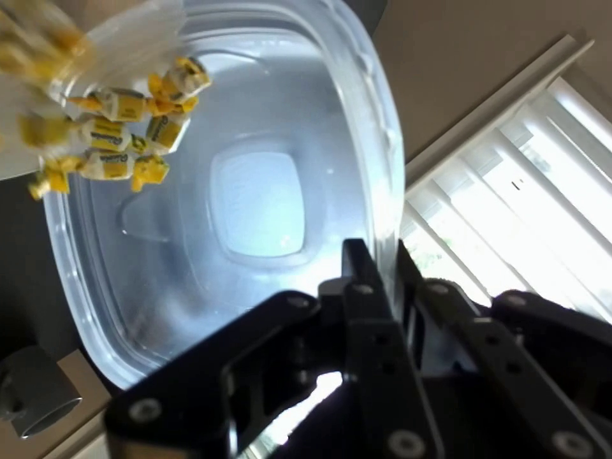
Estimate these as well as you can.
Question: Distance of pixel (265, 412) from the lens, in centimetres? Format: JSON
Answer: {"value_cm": 11.1}

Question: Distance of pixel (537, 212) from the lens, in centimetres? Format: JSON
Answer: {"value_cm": 94.2}

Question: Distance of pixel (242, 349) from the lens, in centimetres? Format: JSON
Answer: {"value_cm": 10.1}

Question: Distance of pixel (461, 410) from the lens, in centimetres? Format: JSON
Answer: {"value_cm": 8.8}

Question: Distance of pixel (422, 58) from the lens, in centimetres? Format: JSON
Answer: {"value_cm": 96.5}

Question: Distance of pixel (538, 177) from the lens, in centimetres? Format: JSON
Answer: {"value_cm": 93.7}

